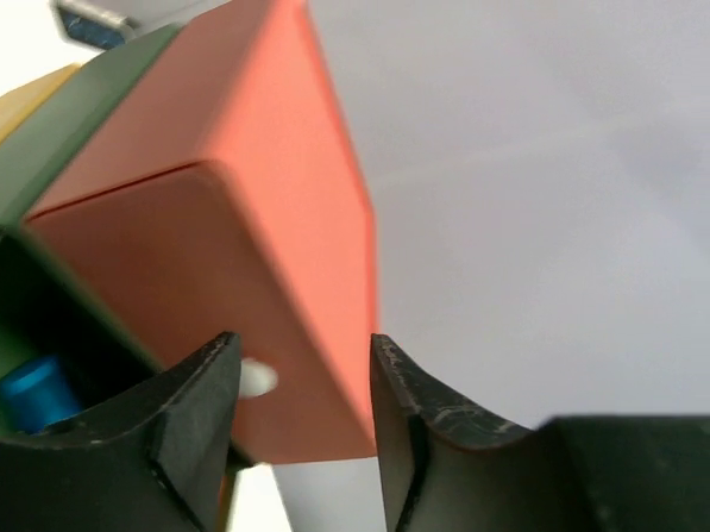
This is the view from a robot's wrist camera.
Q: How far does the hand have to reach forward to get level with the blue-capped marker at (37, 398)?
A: In the gripper's forward direction, the gap from the tips to the blue-capped marker at (37, 398) measures 1.1 centimetres.
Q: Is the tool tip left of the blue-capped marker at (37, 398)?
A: No
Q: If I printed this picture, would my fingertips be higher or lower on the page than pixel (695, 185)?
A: The fingertips are lower in the picture.
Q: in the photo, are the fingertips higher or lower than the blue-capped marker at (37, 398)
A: In the photo, the fingertips appear higher than the blue-capped marker at (37, 398).
